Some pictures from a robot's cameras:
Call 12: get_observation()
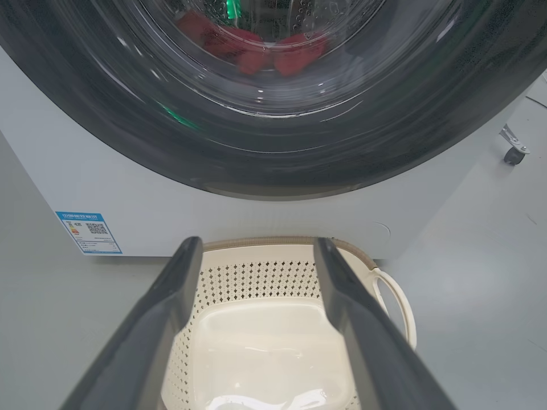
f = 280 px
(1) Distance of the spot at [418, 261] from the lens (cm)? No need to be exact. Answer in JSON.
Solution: {"answer_cm": 56}
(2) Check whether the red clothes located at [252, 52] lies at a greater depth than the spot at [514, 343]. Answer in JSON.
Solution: {"answer": false}
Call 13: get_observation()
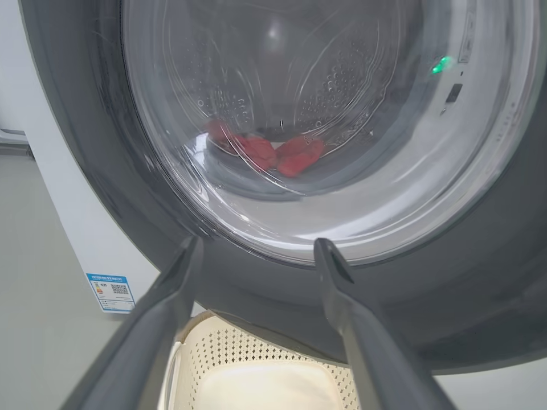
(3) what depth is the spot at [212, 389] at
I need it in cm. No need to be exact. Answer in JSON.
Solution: {"answer_cm": 43}
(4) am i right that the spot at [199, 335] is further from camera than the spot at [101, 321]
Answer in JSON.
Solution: {"answer": false}
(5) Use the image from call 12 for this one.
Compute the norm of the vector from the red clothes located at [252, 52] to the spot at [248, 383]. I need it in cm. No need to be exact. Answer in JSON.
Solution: {"answer_cm": 41}
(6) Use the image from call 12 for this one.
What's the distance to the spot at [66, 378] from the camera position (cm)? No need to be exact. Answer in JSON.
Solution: {"answer_cm": 35}
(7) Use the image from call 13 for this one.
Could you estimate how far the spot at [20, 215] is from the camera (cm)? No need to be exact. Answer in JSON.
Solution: {"answer_cm": 66}
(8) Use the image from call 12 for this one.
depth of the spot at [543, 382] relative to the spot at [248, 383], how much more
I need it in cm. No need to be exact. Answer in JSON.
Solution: {"answer_cm": 6}
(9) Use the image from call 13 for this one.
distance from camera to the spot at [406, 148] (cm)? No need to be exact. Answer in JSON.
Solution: {"answer_cm": 34}
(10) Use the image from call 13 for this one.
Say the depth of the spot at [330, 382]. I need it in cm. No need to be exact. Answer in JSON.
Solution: {"answer_cm": 45}
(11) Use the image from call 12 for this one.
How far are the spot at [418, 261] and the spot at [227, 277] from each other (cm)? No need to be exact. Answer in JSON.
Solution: {"answer_cm": 38}
